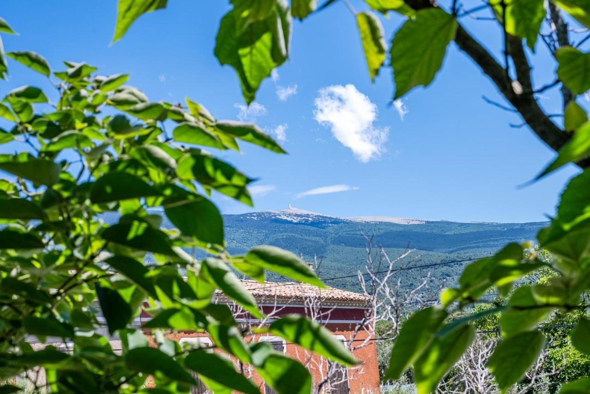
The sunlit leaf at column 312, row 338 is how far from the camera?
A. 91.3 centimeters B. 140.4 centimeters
A
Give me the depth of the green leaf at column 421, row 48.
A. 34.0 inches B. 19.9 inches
A
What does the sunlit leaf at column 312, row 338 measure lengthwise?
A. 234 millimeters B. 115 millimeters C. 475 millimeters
B
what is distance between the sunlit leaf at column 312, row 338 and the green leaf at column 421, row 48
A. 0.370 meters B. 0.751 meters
A
